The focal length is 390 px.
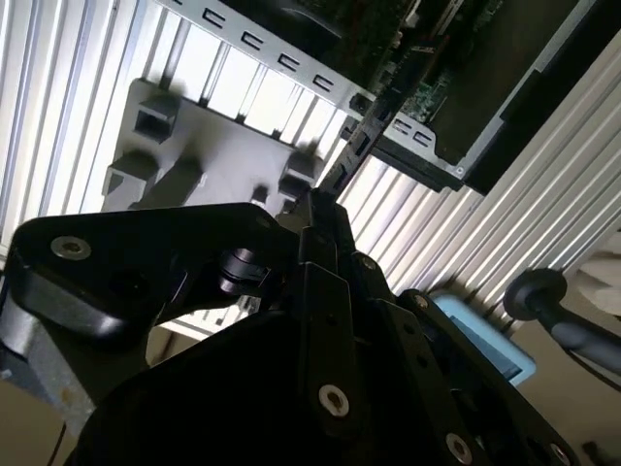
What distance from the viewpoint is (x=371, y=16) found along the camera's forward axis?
0.340m

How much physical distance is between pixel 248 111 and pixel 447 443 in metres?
0.369

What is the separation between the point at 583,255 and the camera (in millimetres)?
479

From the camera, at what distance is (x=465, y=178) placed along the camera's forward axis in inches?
9.76

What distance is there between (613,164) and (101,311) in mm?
521

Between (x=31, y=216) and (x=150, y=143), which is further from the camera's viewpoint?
(x=31, y=216)

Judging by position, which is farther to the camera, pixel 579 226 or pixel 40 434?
pixel 40 434

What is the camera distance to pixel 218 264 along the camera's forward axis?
0.337ft

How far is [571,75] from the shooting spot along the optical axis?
219 mm

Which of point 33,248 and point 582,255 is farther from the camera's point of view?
point 582,255

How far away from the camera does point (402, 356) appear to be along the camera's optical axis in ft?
0.260

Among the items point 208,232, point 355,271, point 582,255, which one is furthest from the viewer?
point 582,255

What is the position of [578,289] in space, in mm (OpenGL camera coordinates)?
(530, -113, -747)

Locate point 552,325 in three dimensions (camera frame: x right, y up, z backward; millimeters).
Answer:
(290, -111, -453)

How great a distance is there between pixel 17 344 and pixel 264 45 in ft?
0.606

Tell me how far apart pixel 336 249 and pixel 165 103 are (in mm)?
312

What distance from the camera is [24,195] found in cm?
42.2

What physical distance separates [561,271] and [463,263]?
0.132m

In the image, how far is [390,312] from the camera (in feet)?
0.307

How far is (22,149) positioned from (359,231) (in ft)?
1.224

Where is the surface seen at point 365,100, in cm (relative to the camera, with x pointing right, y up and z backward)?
(3.2, 7.6, -22.0)

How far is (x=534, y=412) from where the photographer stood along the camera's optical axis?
0.086 meters

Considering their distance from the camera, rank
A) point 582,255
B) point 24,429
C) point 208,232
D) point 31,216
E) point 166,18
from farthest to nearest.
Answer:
point 24,429, point 582,255, point 31,216, point 166,18, point 208,232
